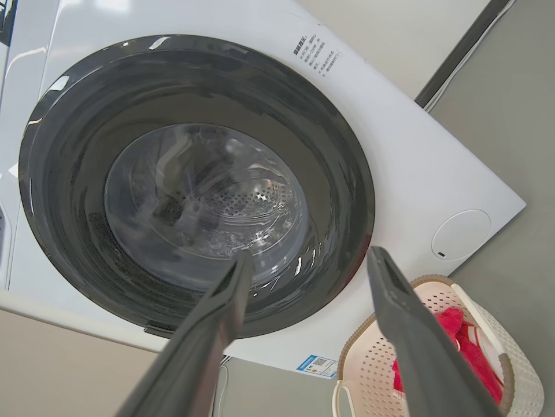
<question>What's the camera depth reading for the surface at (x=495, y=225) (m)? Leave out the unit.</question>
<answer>0.51</answer>
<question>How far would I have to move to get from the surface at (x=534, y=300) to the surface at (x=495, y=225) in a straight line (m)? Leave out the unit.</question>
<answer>0.15</answer>
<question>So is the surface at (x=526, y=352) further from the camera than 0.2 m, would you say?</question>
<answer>yes</answer>
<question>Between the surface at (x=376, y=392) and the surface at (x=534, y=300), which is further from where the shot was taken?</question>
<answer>surface at (x=376, y=392)</answer>
